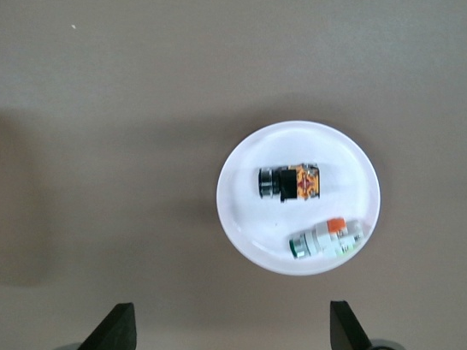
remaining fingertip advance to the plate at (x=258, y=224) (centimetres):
25
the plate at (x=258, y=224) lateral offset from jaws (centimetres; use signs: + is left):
-2
